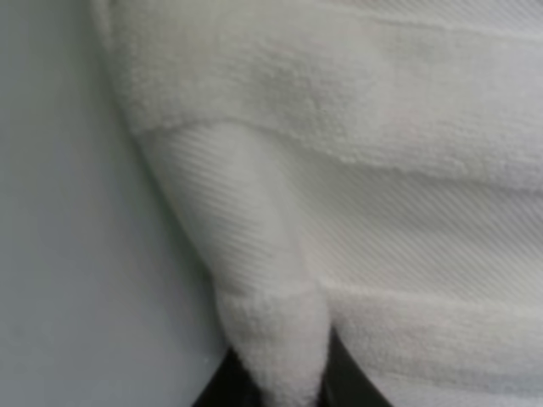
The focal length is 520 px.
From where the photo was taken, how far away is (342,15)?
91mm

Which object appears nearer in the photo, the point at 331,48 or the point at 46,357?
the point at 331,48

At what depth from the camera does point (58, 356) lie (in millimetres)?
112

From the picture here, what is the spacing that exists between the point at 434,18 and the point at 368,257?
46mm

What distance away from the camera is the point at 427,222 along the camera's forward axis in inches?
4.01

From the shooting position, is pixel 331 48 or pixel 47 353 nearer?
pixel 331 48

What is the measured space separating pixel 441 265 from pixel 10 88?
0.293 ft

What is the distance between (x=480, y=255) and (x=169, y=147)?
0.07 metres

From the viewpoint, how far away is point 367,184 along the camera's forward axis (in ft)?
0.32

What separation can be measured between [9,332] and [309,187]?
0.07 metres

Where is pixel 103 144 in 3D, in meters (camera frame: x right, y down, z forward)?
(-0.032, -0.012, 0.099)

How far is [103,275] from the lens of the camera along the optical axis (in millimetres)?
106

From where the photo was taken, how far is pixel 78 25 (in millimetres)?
93

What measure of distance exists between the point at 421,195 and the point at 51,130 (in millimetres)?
71

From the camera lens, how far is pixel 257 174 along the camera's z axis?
0.10 meters

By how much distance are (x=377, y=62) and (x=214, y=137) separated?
32mm

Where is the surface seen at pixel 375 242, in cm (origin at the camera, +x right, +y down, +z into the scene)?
(2.0, 0.8, 10.4)

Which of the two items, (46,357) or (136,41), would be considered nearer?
(136,41)

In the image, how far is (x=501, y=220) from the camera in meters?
0.10

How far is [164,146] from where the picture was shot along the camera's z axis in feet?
0.30

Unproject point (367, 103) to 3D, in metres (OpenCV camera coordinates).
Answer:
(0.017, -0.019, 0.094)
